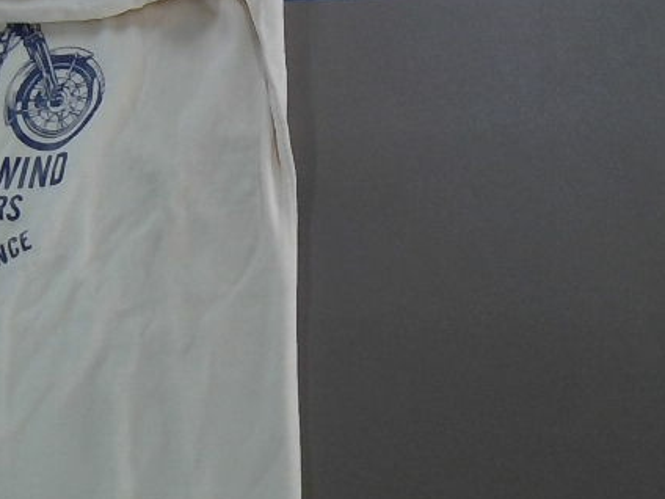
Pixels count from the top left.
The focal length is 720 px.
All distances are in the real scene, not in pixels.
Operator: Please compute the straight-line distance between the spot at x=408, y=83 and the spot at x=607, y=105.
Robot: ~0.086m
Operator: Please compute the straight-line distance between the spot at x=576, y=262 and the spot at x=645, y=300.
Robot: ~0.029m
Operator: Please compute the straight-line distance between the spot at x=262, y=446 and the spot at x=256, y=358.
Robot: ~0.035m
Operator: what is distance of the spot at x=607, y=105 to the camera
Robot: ~0.311m
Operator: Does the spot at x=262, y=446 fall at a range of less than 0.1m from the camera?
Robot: No
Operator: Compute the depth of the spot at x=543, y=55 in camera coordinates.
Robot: ~0.322m
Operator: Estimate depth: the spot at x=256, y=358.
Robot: ~0.298m
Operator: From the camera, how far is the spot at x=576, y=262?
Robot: ~0.293m
